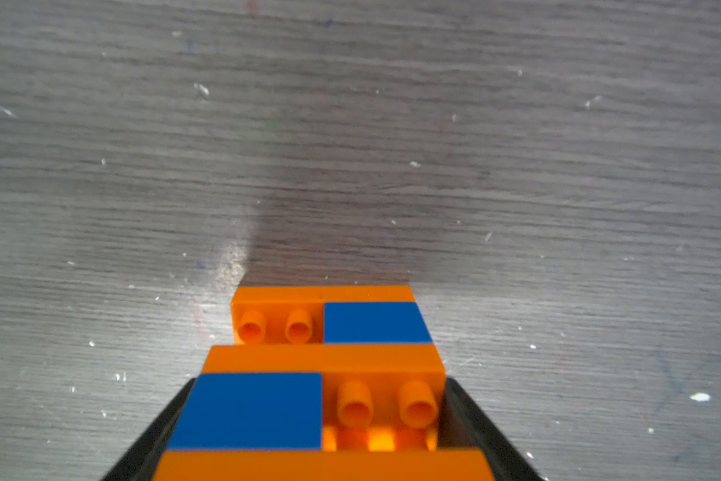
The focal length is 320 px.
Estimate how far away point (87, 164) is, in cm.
10.4
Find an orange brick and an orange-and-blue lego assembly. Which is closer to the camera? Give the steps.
Orange brick: pixel (445, 472), depth ≈ 5.6 cm
Orange-and-blue lego assembly: pixel (327, 374), depth ≈ 7.8 cm
Depths: 5.6 < 7.8
Closer: orange brick
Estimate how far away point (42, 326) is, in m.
0.125
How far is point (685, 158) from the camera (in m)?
0.101
